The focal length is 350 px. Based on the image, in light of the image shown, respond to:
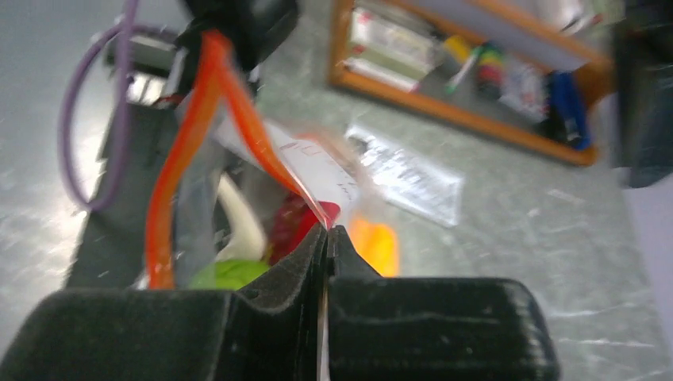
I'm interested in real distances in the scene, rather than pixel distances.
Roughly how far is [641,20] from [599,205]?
58.9 centimetres

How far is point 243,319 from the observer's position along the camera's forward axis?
37 mm

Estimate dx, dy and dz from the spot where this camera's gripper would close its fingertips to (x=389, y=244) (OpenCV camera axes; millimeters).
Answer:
(49, 32, 168)

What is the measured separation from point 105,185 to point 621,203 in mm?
811

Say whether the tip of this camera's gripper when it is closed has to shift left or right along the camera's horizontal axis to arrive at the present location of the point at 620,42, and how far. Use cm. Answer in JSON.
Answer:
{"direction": "right", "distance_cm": 13.1}

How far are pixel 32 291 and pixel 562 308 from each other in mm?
604

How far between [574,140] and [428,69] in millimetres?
308

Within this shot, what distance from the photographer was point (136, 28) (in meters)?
0.357

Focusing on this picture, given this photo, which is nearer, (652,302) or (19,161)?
(19,161)

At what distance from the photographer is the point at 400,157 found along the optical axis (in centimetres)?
45.0

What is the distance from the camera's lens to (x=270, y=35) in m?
0.272

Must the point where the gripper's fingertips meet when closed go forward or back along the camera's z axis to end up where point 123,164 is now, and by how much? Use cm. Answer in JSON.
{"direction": "forward", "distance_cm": 15.2}

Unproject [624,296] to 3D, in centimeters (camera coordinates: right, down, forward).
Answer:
(46.2, 17.6, 55.7)

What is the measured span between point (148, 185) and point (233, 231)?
95 mm

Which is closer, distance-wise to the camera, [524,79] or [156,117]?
[156,117]

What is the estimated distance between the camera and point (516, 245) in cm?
49.1

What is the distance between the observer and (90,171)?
298mm

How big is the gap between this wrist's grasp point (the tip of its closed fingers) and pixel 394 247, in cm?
18.5

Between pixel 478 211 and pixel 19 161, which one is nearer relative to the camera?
pixel 19 161

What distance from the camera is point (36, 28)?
0.318m

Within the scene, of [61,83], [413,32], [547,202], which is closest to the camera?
[61,83]

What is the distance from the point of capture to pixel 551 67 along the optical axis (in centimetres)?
61.2

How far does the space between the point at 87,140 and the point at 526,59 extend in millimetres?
652

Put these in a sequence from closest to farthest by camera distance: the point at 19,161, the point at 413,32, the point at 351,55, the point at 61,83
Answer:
the point at 19,161, the point at 61,83, the point at 351,55, the point at 413,32

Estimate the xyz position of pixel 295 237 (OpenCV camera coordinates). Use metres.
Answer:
(-0.041, 0.042, 0.300)

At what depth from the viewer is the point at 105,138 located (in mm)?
311

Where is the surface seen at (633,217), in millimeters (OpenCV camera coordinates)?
(550, 53, 643)
